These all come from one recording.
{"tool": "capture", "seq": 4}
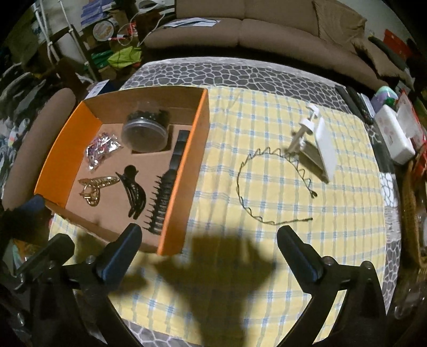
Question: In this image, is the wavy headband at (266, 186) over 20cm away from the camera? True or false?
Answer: true

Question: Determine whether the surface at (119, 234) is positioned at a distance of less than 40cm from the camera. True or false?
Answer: true

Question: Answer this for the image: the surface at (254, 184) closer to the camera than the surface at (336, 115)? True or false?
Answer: true

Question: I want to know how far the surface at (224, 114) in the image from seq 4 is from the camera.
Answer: 32.1cm

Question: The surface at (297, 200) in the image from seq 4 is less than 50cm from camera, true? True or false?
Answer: true

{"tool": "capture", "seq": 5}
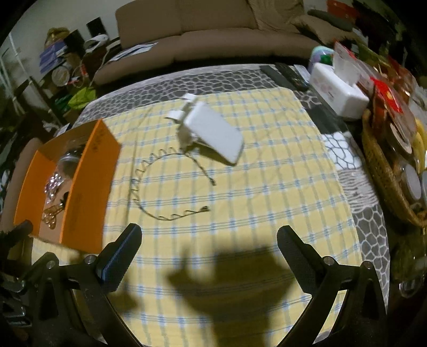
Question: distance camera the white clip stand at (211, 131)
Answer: 24.4cm

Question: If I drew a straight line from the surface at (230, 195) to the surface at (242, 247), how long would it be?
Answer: 8.2cm

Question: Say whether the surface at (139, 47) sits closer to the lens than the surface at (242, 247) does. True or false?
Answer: false

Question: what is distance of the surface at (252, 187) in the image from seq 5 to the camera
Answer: 25.1cm

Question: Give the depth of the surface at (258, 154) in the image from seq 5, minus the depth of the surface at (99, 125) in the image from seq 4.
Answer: -5.4cm

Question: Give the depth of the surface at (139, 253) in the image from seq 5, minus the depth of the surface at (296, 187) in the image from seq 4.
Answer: -3.5cm

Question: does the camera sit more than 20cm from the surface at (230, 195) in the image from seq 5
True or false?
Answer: true

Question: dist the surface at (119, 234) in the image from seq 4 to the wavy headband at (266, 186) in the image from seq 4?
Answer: 25.6cm

